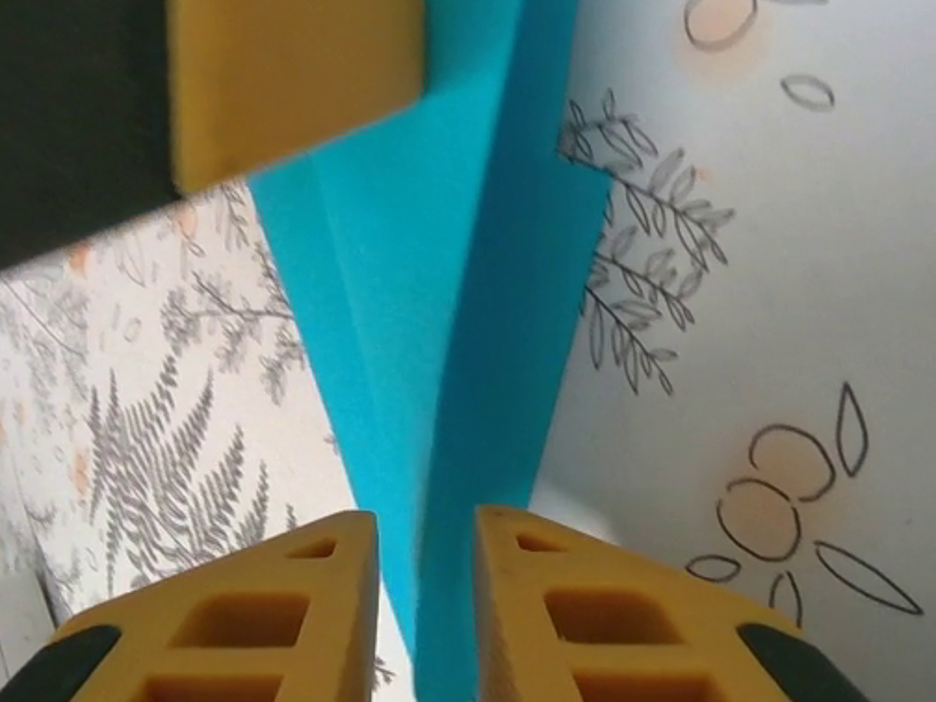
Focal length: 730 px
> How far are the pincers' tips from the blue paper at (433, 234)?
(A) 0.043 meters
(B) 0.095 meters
A
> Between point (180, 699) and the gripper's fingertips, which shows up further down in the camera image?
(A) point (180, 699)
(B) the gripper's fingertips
A
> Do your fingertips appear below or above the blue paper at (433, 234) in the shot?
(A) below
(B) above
A
